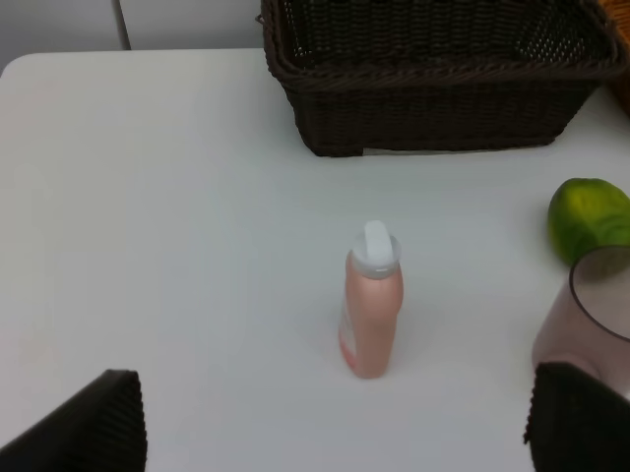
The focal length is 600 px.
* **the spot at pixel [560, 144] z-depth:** 0.558 m
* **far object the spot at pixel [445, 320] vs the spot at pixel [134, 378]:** the spot at pixel [445, 320]
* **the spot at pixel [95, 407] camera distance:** 0.101 m
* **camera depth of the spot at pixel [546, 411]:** 0.114 m
